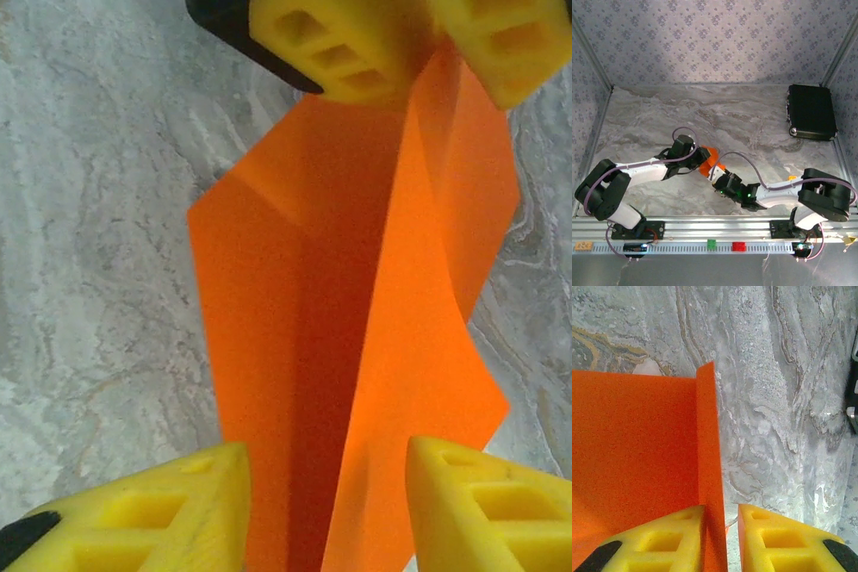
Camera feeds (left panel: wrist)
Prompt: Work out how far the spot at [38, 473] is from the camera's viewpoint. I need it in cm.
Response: Roughly 11.4 cm from the viewpoint.

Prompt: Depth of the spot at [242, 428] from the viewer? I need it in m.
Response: About 0.129 m.

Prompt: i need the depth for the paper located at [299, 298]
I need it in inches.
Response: Looks like 5.8 in.

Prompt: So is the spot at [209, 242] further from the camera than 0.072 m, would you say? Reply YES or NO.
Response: YES

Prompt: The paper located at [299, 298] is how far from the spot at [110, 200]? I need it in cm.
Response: That's roughly 6.5 cm.

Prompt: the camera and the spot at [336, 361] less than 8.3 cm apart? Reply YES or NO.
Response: NO

